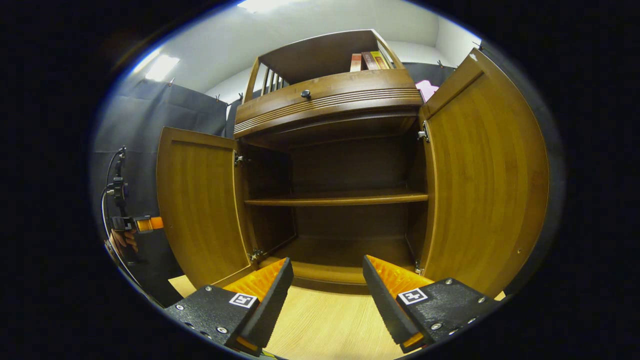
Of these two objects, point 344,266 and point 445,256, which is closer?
point 445,256

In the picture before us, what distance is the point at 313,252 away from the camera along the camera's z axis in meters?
0.66

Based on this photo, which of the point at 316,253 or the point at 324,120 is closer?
the point at 324,120

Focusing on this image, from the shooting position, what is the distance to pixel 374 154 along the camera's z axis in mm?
678

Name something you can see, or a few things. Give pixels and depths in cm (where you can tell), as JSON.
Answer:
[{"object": "shoe cabinet", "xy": [330, 165], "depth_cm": 74.5}, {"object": "pale wooden counter", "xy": [325, 325]}, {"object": "knobbed drawer", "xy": [305, 93], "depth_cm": 37.4}]

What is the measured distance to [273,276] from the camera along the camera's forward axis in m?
0.11

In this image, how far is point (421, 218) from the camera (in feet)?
1.32

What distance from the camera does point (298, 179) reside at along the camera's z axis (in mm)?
794

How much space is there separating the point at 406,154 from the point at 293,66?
82.2 cm

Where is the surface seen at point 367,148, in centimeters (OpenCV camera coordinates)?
(20.8, -18.1, 68.8)

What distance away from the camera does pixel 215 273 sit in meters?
0.35

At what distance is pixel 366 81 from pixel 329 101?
0.404ft

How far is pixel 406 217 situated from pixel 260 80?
5.491 ft

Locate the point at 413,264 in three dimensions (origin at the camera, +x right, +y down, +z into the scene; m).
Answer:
(0.310, 0.307, 0.406)

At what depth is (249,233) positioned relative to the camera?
20.10 inches

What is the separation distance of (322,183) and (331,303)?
0.59 meters

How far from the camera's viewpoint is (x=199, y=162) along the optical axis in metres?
0.36

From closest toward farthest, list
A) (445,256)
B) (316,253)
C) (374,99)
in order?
(445,256)
(374,99)
(316,253)
